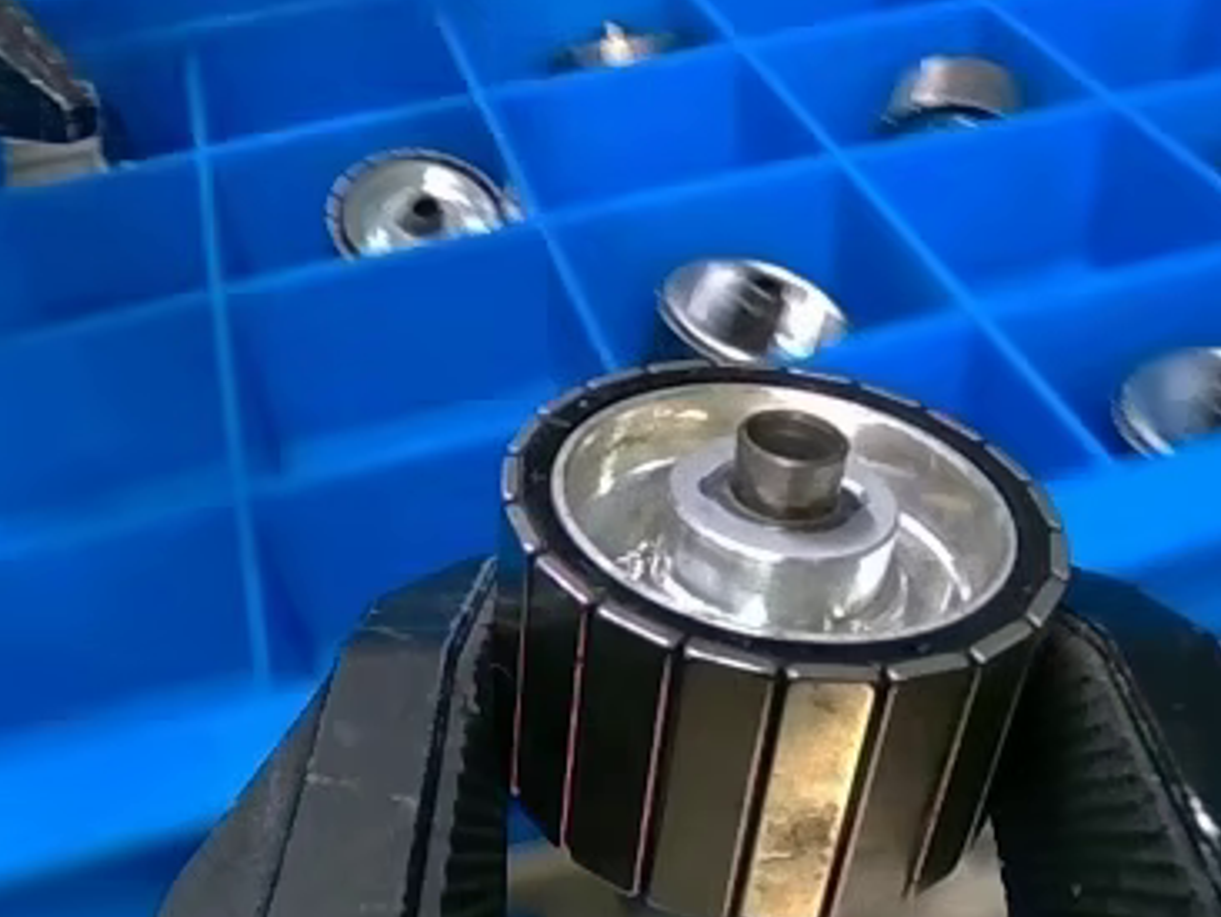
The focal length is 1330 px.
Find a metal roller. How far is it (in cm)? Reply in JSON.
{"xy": [782, 585], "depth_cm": 8.0}
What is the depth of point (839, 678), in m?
0.074
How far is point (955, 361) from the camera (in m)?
0.193
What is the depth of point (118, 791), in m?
0.121
